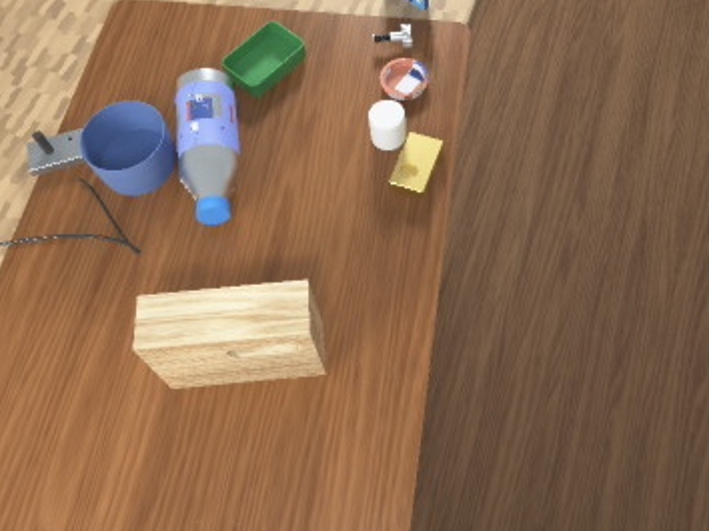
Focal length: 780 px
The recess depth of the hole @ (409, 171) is 0.5 cm.
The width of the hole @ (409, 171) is 1.7 cm.
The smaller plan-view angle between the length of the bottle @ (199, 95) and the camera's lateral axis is 81 deg.
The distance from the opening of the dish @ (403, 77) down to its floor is 0.7 cm.
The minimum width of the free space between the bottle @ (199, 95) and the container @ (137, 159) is 0.7 cm.
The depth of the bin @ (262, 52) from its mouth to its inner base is 1.7 cm.
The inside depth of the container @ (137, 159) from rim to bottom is 4.3 cm.
